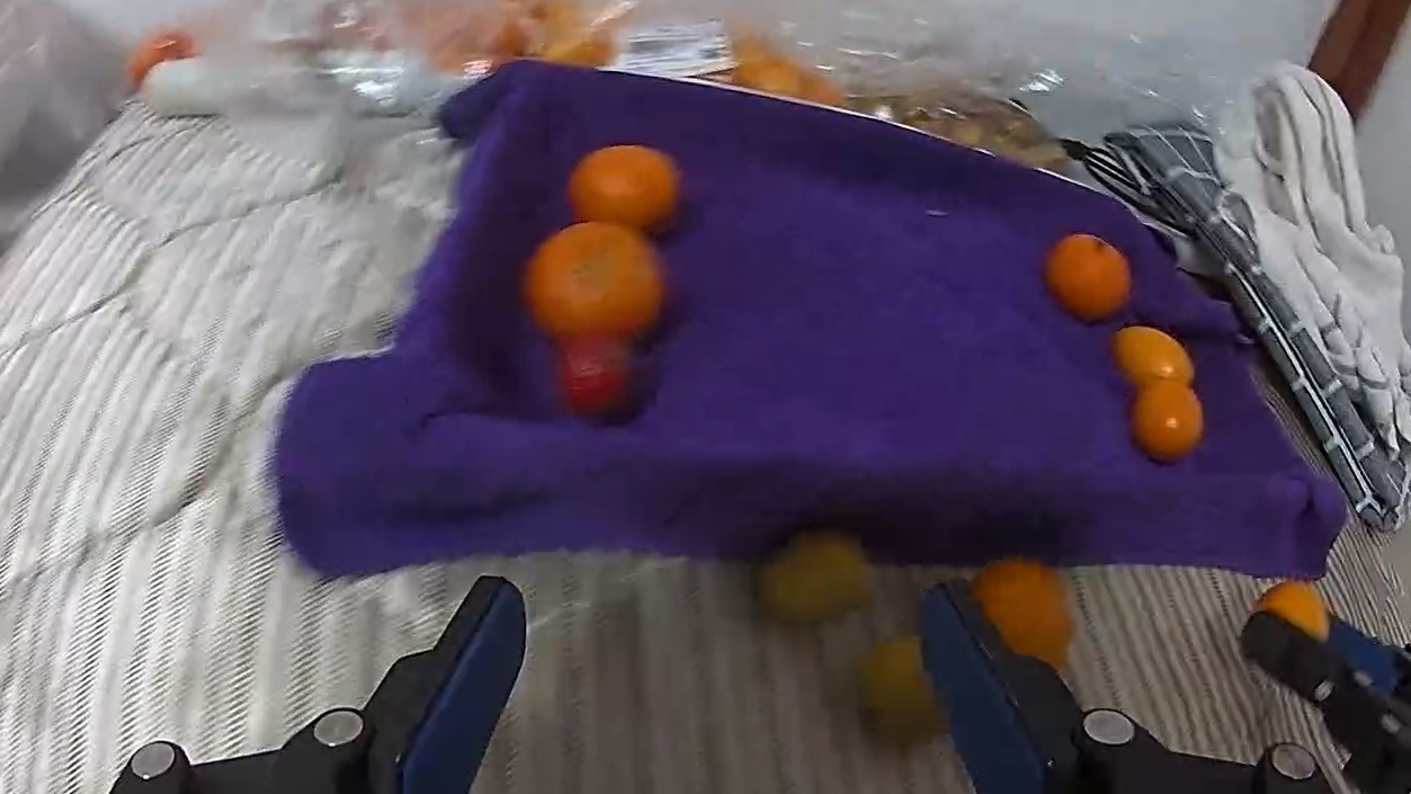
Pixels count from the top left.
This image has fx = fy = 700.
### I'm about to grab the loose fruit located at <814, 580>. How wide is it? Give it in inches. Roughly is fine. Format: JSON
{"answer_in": 1}

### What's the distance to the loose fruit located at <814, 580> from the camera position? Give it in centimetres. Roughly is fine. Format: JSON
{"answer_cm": 16}

